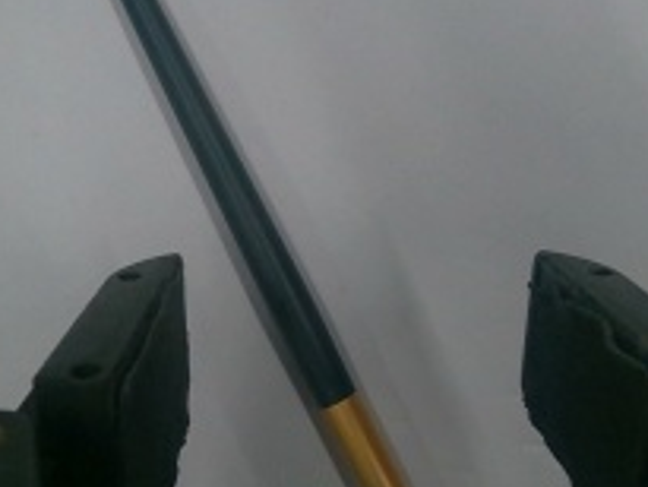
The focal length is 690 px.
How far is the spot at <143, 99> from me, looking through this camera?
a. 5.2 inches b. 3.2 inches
a. 5.2 inches
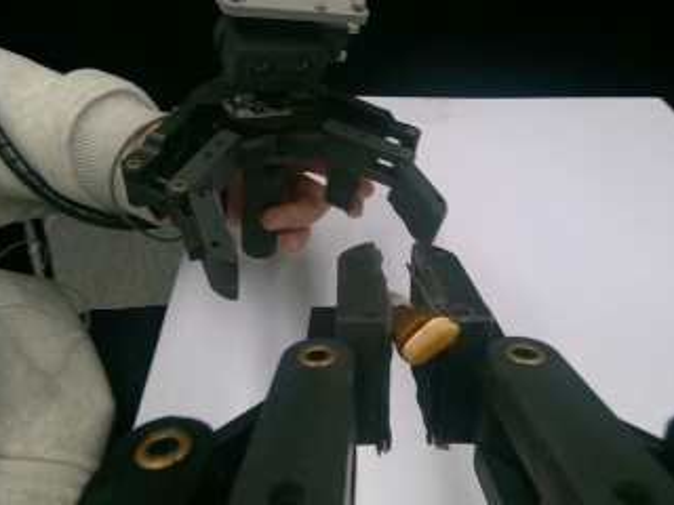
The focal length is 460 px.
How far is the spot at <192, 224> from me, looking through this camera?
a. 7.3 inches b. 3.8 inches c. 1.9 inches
a. 7.3 inches
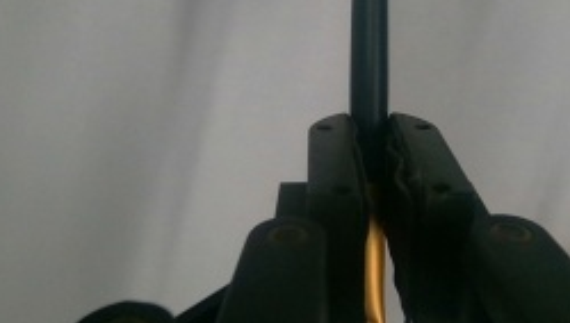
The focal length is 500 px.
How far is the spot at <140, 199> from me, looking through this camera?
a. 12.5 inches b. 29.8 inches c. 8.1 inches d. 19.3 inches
c. 8.1 inches
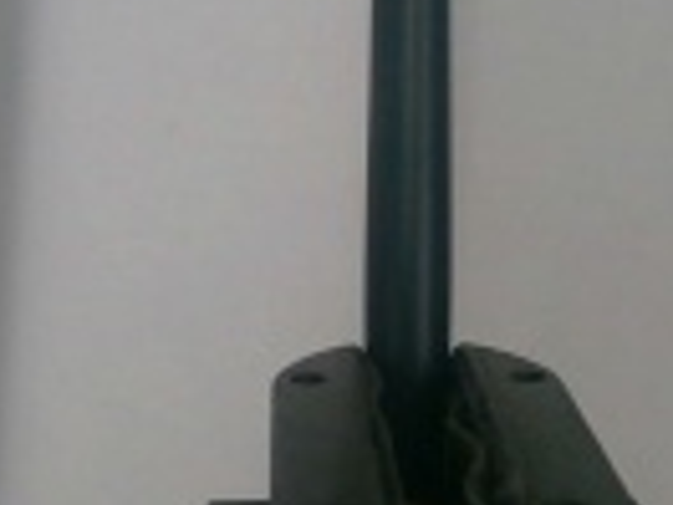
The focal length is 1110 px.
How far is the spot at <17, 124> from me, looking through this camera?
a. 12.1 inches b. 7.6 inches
b. 7.6 inches
